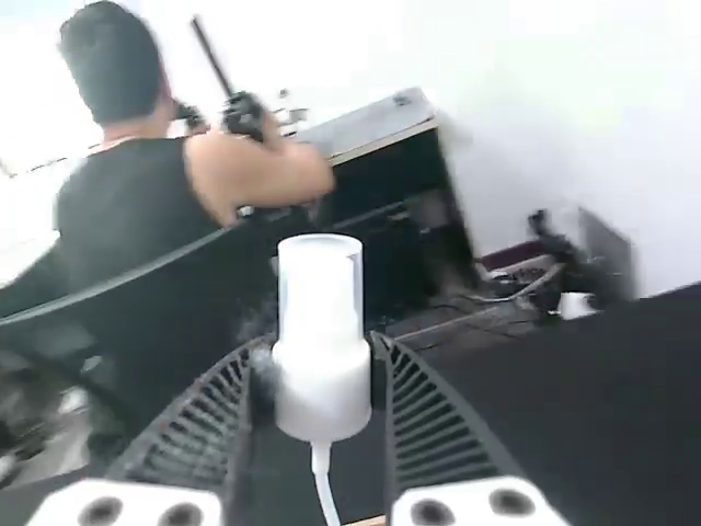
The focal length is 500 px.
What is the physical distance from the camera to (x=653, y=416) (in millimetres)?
396

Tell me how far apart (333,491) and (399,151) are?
1329 millimetres

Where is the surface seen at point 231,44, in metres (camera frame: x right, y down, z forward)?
(-0.418, -0.792, 1.851)

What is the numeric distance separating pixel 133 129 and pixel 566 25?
863 millimetres

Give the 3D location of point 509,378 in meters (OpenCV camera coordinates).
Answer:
(0.161, 0.117, 0.483)

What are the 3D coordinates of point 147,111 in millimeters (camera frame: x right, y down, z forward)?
(-357, -266, 903)

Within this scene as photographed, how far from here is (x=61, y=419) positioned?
2.156 meters

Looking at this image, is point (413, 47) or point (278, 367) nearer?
point (278, 367)

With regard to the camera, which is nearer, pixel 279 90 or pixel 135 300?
pixel 135 300

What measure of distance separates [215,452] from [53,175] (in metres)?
2.630

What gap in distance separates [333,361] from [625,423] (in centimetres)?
38.1

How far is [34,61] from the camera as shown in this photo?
2167 mm

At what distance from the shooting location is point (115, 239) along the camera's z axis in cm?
81.3

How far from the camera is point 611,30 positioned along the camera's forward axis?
2.730 feet

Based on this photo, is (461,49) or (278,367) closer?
(278,367)

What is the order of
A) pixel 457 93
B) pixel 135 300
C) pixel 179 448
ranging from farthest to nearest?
pixel 457 93 > pixel 135 300 > pixel 179 448

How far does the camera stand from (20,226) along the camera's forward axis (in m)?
2.352

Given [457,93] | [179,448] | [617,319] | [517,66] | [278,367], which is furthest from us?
[457,93]

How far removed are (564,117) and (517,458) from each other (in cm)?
98.1

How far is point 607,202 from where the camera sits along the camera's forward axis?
108.7 cm

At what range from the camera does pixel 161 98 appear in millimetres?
923

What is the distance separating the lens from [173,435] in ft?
0.297

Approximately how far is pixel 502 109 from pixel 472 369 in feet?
4.301
